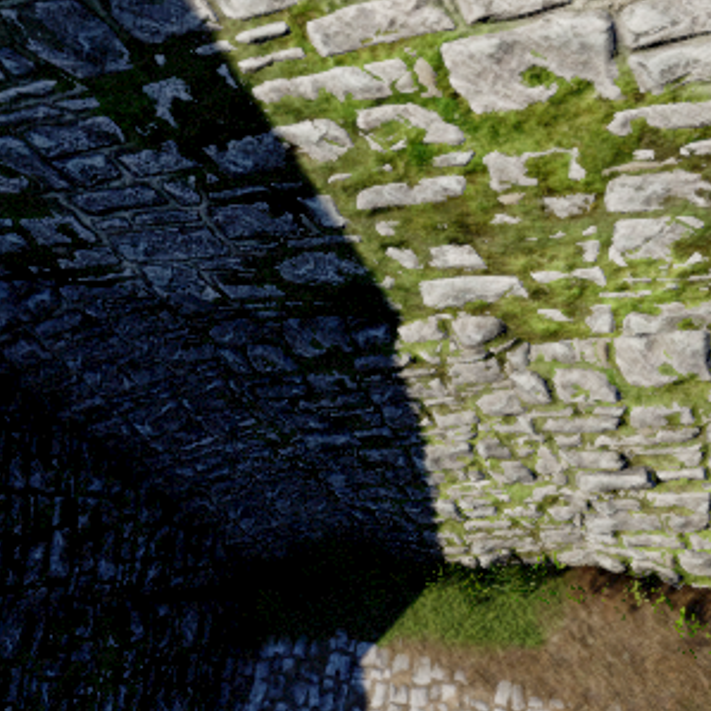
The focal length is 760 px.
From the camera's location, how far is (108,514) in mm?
11322

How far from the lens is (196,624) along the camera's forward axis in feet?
41.3

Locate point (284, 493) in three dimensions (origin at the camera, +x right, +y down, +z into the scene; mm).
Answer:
(-1116, 2133, 12022)

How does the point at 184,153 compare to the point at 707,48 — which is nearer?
the point at 707,48

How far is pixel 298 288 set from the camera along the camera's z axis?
321 inches

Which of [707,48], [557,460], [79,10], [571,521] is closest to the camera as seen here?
[707,48]

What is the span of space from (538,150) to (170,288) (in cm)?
464

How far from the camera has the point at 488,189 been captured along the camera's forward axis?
6157 millimetres

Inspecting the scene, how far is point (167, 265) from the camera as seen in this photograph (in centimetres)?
821

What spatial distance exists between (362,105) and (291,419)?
546cm

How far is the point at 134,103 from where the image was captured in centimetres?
603

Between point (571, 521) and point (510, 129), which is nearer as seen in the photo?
point (510, 129)

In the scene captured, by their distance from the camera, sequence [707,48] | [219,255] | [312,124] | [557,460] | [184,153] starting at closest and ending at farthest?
[707,48] → [312,124] → [184,153] → [219,255] → [557,460]

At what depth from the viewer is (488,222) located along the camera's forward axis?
654 centimetres

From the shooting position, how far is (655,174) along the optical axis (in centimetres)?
567

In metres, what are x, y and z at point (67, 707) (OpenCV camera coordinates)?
(-4.01, 4.88, 10.80)

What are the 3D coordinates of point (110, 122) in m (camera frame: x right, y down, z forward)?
(-2.04, -1.96, 6.29)

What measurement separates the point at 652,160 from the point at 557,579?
787 centimetres

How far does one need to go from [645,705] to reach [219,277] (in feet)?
26.5

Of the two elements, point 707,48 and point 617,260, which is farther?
point 617,260

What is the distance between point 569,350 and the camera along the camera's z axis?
8.08m

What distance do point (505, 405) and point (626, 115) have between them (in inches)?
171

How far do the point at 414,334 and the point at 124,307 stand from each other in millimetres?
3536
